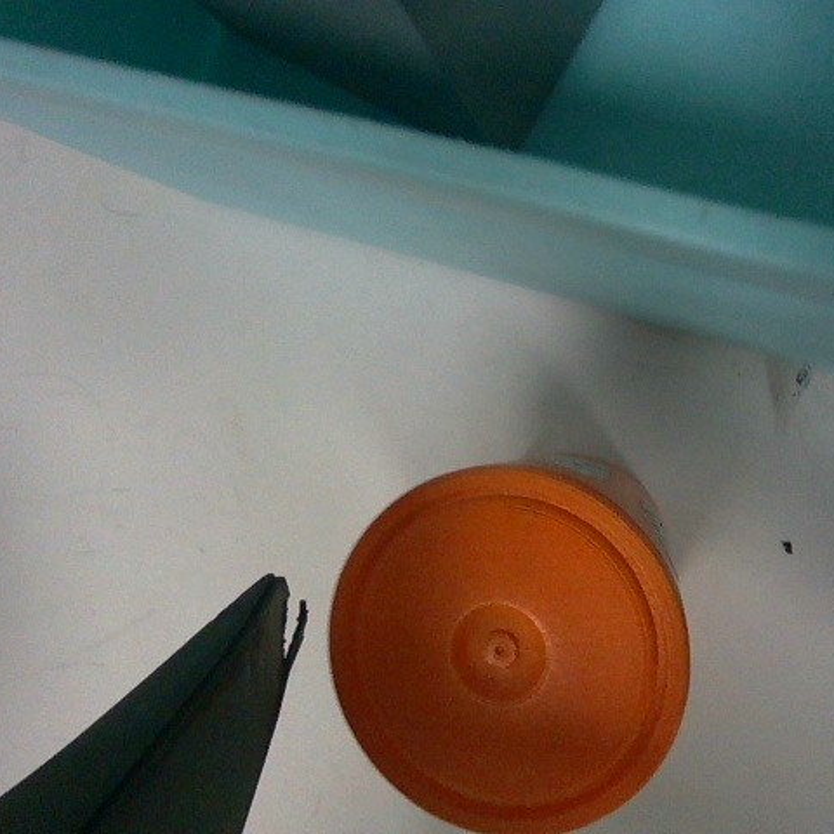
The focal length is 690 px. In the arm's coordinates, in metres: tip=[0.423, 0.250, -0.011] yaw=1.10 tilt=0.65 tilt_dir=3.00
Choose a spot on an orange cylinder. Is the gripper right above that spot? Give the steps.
Orange cylinder: at (508, 629)
Where the gripper would land: (538, 580)
Gap right in the image ≈ -0.002 m
Gap up in the image ≈ -0.004 m
Image right, in the arm's axes = (cos(yaw), sin(yaw)) = (cos(1.10), sin(1.10)) = (0.454, 0.891)
Image up, in the arm's axes = (-sin(yaw), cos(yaw)) = (-0.891, 0.454)
Move = gap right × image right + gap up × image up = -0.002 × (0.454, 0.891) + (-0.004) × (-0.891, 0.454) = (0.003, -0.004) m
Goal = tip + move = (0.423, 0.250) + (0.003, -0.004) = (0.426, 0.246) m
Distance to move = √(0.003² + (-0.004)²) = 0.005 m
Lined up (within 0.02 m)? 0.005 < 0.02, so yes
